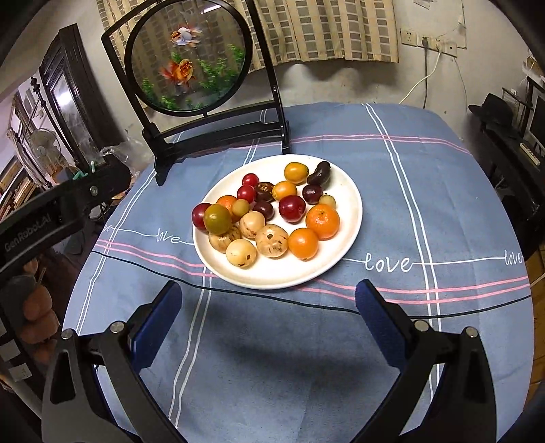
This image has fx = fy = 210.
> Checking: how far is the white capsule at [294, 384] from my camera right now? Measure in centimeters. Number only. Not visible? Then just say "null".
null
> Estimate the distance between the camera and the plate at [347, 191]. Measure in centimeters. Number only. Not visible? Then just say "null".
30.0
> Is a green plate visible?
No.
